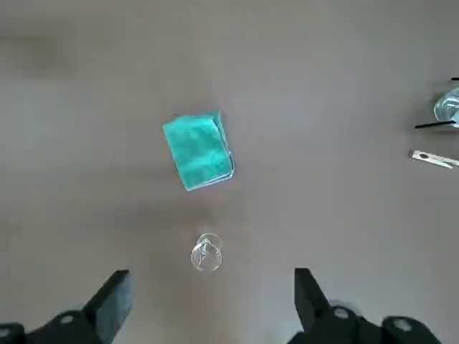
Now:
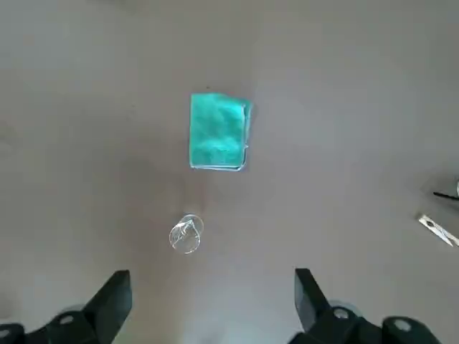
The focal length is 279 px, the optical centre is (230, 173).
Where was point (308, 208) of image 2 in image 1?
[308, 186]
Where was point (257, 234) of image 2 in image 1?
[272, 228]
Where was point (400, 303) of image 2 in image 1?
[428, 239]
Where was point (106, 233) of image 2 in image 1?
[134, 281]
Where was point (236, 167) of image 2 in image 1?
[227, 174]
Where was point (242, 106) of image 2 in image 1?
[211, 118]
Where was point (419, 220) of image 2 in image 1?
[412, 156]
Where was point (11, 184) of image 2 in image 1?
[32, 270]
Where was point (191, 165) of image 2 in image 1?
[187, 189]
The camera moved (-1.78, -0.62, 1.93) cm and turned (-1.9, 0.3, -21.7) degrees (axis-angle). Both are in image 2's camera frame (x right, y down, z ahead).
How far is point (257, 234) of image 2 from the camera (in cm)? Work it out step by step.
In image 1: (272, 228)
Lens distortion: small
Corrected for the turn = (272, 228) rotated by (1.9, -0.3, 21.7) degrees = (249, 230)
Shift in x = 249 − 257 = -8 px, too small to triangulate
Depth by eye ≈ 59.1 cm
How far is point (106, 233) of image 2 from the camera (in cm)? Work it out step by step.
In image 1: (134, 281)
Lens distortion: small
Corrected for the turn = (134, 281) rotated by (1.9, -0.3, 21.7) degrees = (102, 228)
Shift in y = 228 − 233 = -5 px, too small to triangulate
Depth by eye ≈ 61.0 cm
